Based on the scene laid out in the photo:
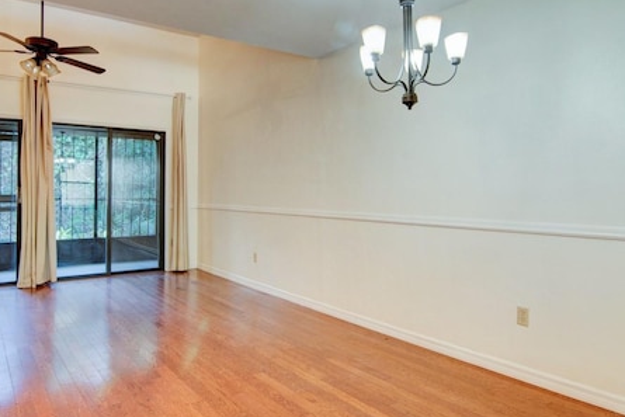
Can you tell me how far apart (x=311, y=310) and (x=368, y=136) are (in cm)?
184

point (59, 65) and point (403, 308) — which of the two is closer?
point (403, 308)

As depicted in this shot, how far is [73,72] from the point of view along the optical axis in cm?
573

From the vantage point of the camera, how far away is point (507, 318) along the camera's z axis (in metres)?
3.07

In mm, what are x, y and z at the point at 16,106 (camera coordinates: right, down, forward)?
(-3704, -1282, 5401)

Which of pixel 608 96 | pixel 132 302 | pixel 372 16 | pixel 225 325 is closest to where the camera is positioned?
pixel 608 96

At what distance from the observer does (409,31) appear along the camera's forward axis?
7.53 ft

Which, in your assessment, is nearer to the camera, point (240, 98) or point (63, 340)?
point (63, 340)

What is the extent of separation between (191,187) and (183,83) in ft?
5.16

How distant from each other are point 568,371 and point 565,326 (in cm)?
26

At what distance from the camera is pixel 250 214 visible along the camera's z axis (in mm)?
5622

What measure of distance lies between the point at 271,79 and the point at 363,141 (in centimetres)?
173

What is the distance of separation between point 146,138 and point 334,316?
156 inches

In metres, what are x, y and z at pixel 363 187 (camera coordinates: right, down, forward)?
(0.44, -0.19, 4.03)

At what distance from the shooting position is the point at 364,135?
398cm

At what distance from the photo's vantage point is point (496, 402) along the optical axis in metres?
2.70

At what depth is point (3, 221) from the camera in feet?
18.0

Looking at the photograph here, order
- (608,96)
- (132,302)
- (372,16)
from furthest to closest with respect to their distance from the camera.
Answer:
(132,302), (372,16), (608,96)

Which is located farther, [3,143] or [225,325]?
[3,143]

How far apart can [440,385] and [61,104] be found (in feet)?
18.1

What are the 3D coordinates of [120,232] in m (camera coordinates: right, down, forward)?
(-2.74, 0.33, 6.30)

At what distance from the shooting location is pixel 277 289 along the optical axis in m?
5.15

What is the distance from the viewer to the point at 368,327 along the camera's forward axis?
158 inches
